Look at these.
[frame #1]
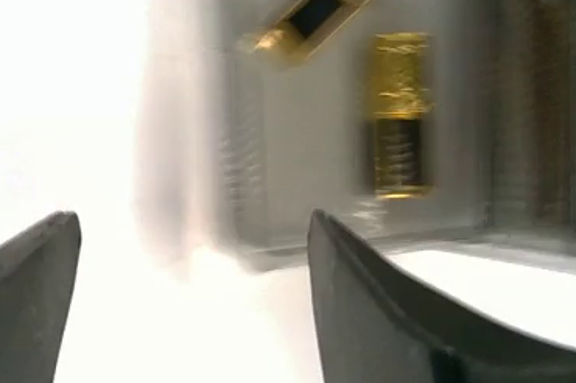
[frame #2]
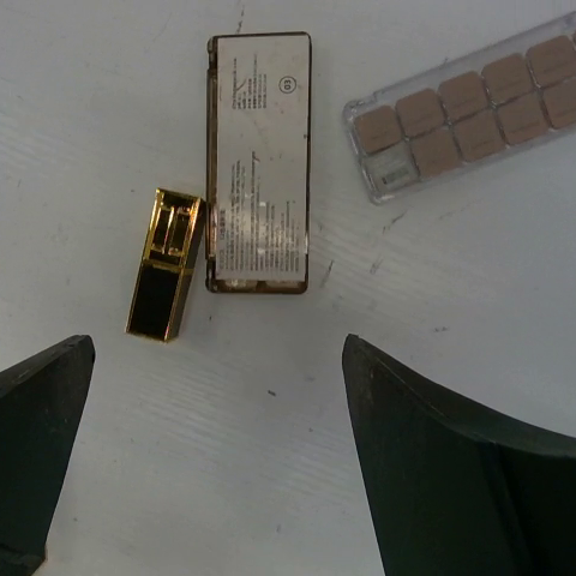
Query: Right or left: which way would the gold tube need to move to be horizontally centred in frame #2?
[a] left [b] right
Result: [b] right
